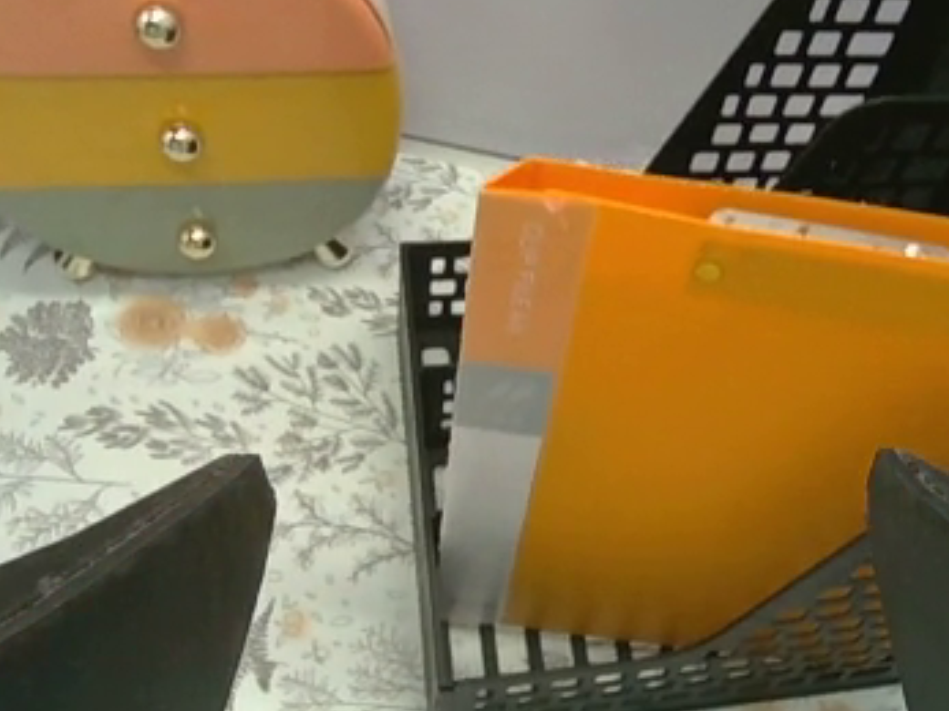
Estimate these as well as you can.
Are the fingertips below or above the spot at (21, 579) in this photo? Above.
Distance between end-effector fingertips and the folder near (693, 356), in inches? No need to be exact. 8 inches.
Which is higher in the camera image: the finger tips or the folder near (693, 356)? The folder near (693, 356).
